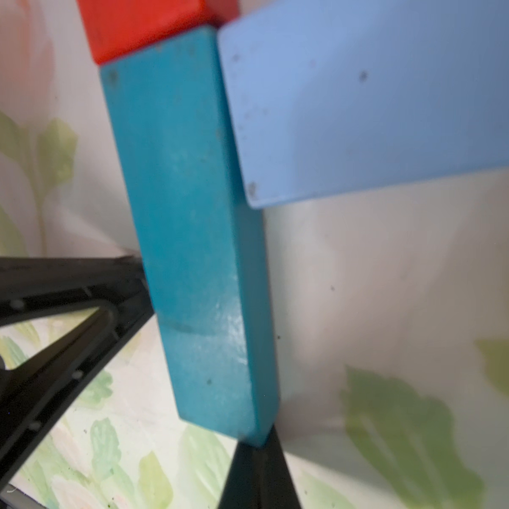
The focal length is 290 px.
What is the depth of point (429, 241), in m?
0.054
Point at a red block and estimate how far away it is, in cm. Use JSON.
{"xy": [124, 25], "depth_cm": 5.7}
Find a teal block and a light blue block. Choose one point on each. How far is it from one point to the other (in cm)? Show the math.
Teal block: at (200, 230), depth ~ 6.4 cm
Light blue block: at (378, 92), depth ~ 4.6 cm
Gap in the image plane ~ 3.8 cm
Depth gap = 6.4 - 4.6 = 1.8 cm
Total distance = sqrt(gap in the image plane**2 + depth gap**2) = sqrt(3.8**2 + 1.8**2) = 4.2 cm
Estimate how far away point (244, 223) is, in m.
0.063
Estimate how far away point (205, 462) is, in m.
0.113
